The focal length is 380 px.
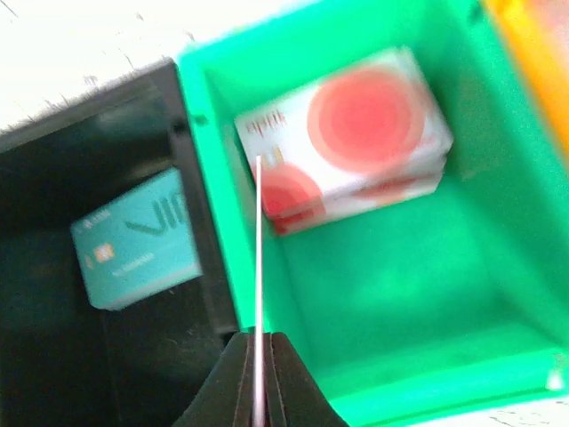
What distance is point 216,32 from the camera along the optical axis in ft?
0.843

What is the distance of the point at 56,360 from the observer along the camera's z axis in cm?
18.5

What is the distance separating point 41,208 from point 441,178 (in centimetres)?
22.2

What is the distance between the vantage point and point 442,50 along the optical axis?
0.546ft

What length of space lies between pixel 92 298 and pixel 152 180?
78 millimetres

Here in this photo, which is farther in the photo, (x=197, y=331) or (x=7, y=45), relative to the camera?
(x=7, y=45)

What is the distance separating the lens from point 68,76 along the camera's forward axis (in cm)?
27.5

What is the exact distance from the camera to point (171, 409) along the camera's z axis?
21.0 centimetres

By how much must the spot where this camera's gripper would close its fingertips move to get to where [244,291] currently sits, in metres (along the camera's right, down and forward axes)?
(-0.010, -0.006, 0.045)

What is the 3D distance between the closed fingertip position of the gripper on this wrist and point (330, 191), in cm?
10.0

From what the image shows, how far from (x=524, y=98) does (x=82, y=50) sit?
0.939 feet

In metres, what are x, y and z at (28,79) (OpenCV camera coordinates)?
(-0.199, -0.104, 0.281)

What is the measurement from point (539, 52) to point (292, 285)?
146 mm

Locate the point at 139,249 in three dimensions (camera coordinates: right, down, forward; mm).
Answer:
(-85, 21, 216)

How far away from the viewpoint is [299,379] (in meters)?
0.067

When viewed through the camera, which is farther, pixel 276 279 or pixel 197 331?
pixel 197 331

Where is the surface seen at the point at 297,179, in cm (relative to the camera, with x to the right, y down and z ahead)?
(0.6, -1.6, 18.3)

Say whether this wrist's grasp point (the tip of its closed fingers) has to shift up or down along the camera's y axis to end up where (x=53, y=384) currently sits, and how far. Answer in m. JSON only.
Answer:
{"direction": "down", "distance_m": 0.050}

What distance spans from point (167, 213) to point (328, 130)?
0.102 metres

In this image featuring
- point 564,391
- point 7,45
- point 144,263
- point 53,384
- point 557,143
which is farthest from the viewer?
point 7,45

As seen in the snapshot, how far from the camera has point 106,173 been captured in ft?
0.705

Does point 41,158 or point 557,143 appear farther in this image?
point 41,158

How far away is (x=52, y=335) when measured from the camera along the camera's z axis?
0.188 metres

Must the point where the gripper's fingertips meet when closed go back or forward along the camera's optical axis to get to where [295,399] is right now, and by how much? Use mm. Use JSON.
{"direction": "back", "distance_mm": 34}

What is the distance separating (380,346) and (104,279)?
0.521 ft

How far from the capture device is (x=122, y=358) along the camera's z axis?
0.221m

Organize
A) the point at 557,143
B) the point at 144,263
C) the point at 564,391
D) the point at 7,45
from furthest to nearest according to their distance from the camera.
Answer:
the point at 7,45
the point at 144,263
the point at 564,391
the point at 557,143
